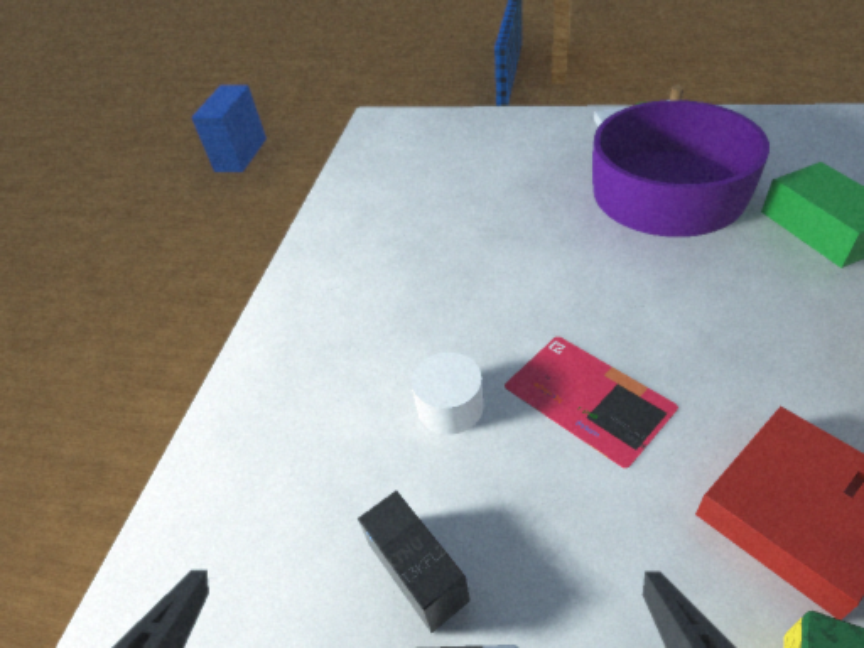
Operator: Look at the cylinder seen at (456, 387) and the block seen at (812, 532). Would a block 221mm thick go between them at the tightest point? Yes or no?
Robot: no
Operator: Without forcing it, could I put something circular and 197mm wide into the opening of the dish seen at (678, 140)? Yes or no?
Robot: no
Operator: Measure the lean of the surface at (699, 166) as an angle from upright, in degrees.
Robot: 89 degrees
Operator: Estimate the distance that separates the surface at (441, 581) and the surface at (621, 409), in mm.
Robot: 149mm
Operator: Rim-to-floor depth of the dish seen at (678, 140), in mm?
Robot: 42mm
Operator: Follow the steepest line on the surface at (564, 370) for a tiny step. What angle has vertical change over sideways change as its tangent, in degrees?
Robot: 0 degrees
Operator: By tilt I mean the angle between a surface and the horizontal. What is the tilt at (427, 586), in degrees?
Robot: 0 degrees
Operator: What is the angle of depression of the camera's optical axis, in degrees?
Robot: 46 degrees
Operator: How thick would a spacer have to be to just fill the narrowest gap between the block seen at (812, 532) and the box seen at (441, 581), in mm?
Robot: 119mm
